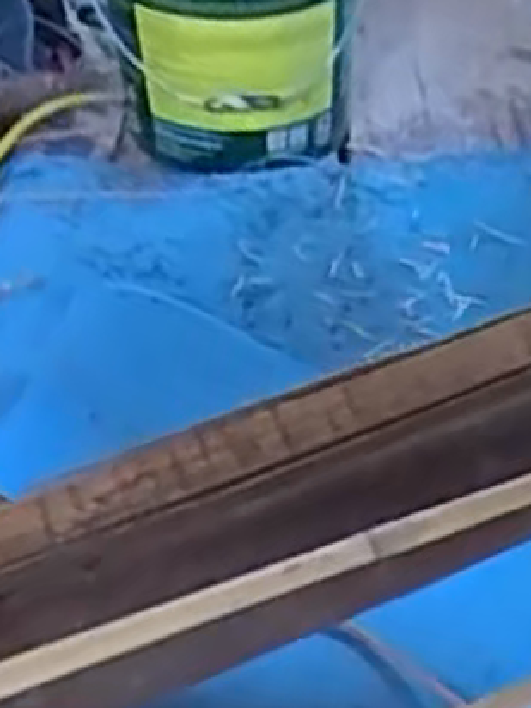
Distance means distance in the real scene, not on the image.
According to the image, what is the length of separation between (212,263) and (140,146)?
29.9 cm

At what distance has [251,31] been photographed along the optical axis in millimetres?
1342

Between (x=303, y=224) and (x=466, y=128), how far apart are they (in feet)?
1.07

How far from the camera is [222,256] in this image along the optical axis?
4.194 ft

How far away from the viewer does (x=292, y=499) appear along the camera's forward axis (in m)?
0.43

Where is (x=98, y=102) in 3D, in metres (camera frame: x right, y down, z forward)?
(-0.186, -0.285, 1.504)

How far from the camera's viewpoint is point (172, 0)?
4.375 feet

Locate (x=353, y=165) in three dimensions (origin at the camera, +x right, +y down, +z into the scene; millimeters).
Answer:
(101, -212, 1454)

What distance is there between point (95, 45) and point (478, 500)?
4.776 ft

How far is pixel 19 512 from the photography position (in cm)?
37.4

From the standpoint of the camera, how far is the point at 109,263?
1213 mm

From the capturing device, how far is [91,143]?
1.50m

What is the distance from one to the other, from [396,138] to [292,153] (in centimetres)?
15.9

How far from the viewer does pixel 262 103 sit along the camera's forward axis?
54.69 inches

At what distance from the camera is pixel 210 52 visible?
53.45 inches

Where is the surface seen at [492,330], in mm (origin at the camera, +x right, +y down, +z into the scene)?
(74, -8, 411)
